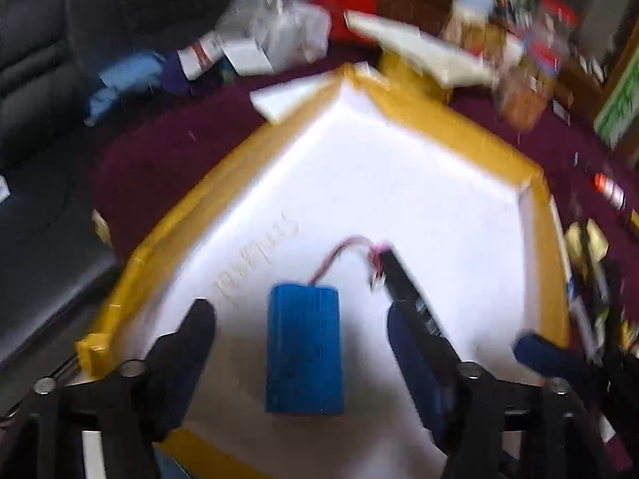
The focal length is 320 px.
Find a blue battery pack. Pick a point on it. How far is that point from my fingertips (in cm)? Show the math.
Where the fingertips would meet: pixel (301, 303), depth ≈ 13.1 cm
Blue battery pack: pixel (305, 349), depth ≈ 13.9 cm
Forward = object depth − fingertip depth = 13.9 − 13.1 = 0.8 cm
Right of the fingertips ≈ 0.2 cm
Down from the fingertips ≈ 2.5 cm
Distance = √(forward² + right² + down²) = √(0.8² + 0.2² + 2.5²) = 2.6 cm
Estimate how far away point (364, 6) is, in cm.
92.9
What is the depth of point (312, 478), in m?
0.112
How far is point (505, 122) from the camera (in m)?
0.413
